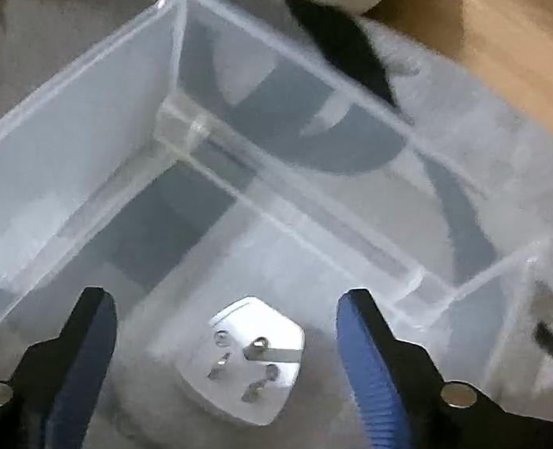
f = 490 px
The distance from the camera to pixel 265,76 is 17.2 cm.
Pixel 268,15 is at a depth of 25.7 cm.
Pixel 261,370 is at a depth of 15.1 cm.
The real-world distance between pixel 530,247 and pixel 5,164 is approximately 17.4 cm.
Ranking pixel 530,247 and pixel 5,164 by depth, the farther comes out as pixel 530,247.
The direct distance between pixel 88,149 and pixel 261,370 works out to 10.2 cm.
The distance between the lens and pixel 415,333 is 20.6 cm.
